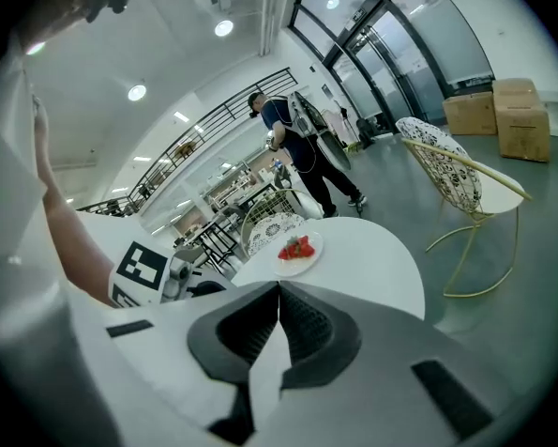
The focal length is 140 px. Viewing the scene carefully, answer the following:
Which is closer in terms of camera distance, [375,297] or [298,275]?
[375,297]

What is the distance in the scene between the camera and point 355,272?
23.8 cm

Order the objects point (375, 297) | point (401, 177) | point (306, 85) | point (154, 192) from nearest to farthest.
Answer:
point (375, 297)
point (401, 177)
point (306, 85)
point (154, 192)

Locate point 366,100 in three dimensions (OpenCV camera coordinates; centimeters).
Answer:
(220.5, -308.3, 247.3)

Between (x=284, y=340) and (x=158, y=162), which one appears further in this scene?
(x=158, y=162)

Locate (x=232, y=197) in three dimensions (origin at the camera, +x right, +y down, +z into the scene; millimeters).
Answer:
(-1456, -790, 4225)

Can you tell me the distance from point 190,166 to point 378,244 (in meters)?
5.11

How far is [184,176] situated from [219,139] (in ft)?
5.43

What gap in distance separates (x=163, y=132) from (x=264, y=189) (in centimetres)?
457.1

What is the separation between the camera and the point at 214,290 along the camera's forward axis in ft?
0.66

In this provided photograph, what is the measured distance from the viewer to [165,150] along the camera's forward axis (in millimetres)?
3605

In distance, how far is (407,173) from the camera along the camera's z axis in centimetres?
138.1

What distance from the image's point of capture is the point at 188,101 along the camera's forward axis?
3.18 m

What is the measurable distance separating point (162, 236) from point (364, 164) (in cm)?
615.2

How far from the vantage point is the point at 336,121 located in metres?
3.20

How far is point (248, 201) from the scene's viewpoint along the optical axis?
6.898 ft

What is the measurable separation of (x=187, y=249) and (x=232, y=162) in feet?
10.70

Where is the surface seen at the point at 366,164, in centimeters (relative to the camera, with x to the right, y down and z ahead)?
(167.9, -111.1, 232.6)

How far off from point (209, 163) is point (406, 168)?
4875 mm

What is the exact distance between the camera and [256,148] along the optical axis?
13.683 ft

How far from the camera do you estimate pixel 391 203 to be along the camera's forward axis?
1.26 meters

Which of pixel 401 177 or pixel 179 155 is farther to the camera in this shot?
pixel 179 155

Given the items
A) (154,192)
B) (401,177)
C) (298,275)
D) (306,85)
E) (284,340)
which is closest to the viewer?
(284,340)
